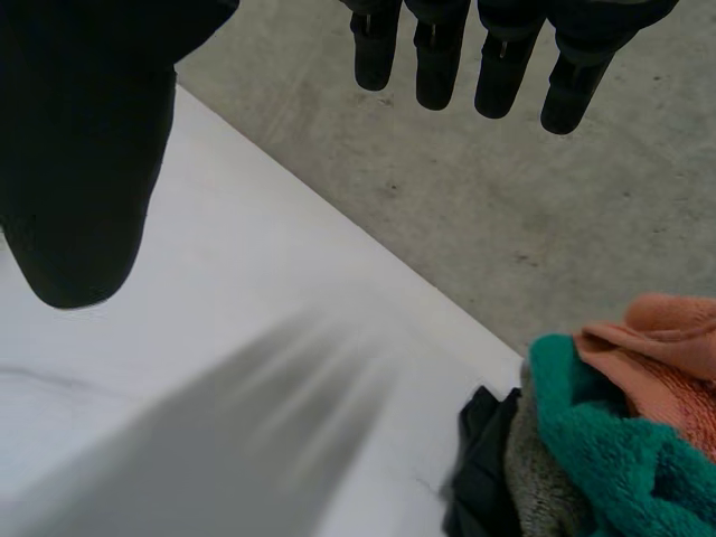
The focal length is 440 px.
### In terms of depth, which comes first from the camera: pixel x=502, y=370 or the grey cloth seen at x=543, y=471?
the grey cloth seen at x=543, y=471

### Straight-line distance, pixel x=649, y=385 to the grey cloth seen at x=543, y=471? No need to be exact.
6 centimeters

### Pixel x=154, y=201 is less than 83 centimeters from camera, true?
yes

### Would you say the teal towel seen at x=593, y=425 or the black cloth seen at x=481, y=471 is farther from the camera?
the black cloth

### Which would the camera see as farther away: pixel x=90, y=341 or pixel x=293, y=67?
pixel x=293, y=67

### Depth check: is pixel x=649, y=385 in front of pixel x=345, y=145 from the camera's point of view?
yes

